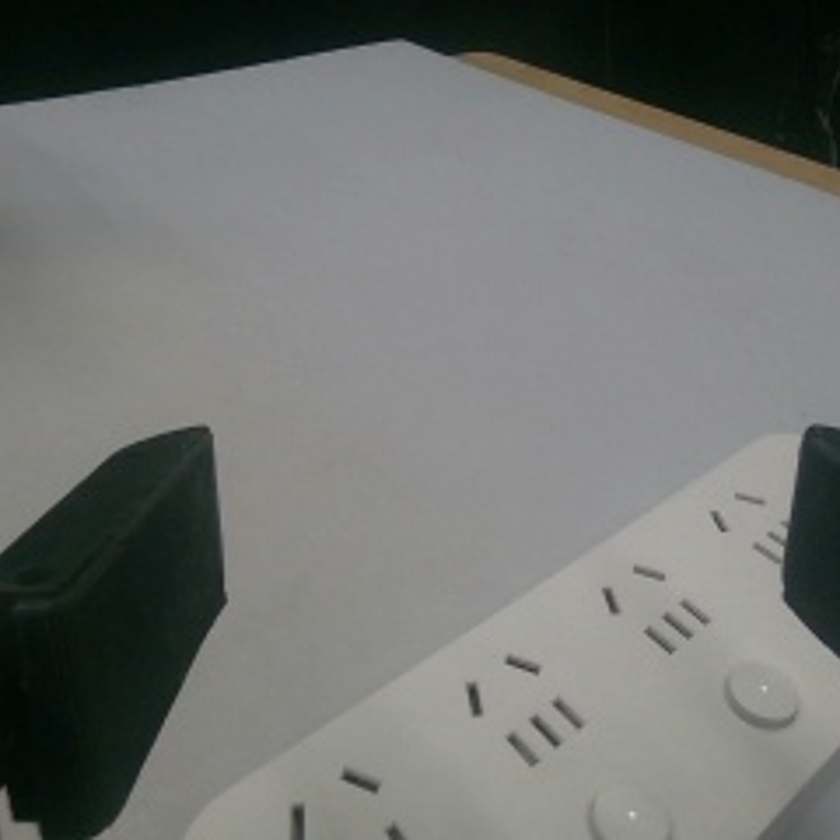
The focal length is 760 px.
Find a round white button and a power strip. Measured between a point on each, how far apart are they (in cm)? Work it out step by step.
Round white button: pixel (761, 691), depth ≈ 15.9 cm
Power strip: pixel (638, 712), depth ≈ 15.6 cm
Difference across the image ≈ 2.7 cm
Depth difference = 15.9 - 15.6 = 0.3 cm
Distance = √(difference across the image² + depth difference²) = √(2.7² + 0.3²) = 2.7 cm
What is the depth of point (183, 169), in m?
0.46
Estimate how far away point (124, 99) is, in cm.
55.9
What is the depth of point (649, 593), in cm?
18.0
